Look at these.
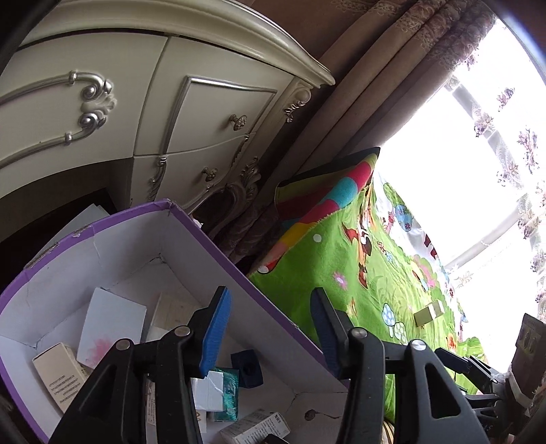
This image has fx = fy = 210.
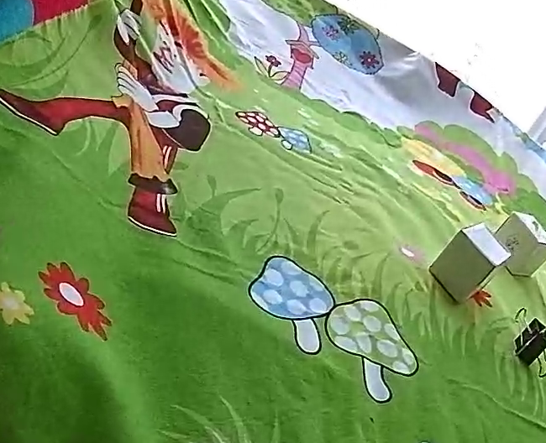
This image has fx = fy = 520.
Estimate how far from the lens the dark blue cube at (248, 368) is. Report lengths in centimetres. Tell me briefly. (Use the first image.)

About 21.8cm.

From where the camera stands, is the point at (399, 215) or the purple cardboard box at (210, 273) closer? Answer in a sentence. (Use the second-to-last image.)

I'd say the purple cardboard box at (210, 273).

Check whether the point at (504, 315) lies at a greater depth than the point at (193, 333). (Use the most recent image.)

yes

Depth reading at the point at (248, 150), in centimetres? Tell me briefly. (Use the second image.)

Roughly 36.5cm from the viewpoint.

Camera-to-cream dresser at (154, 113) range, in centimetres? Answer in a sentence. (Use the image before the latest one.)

That's 17.4cm.

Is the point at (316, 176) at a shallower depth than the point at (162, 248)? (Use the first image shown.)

no

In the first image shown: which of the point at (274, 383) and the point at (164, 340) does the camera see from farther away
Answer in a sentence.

The more distant is the point at (274, 383).

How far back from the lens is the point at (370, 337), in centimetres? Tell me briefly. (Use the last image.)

Depth: 27.0cm.

